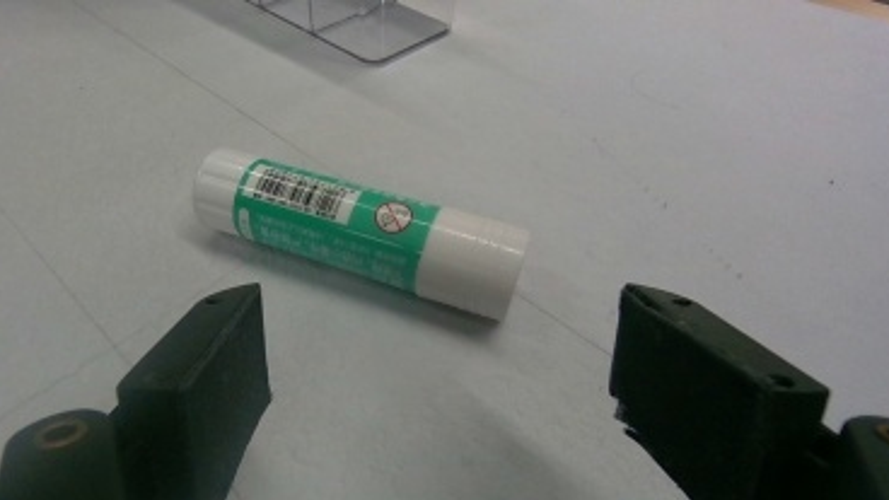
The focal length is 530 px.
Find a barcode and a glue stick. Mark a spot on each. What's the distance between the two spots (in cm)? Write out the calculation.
Barcode: at (286, 187), depth ≈ 14.9 cm
Glue stick: at (426, 247), depth ≈ 13.9 cm
Difference in the image plane ≈ 4.3 cm
Depth difference = 14.9 − 13.9 = 1.0 cm
Straight-line distance = √(difference in the image plane² + depth difference²) = √(4.3² + 1.0²) = 4.4 cm
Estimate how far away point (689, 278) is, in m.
0.166
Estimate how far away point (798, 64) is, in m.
0.257
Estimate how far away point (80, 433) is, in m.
0.061
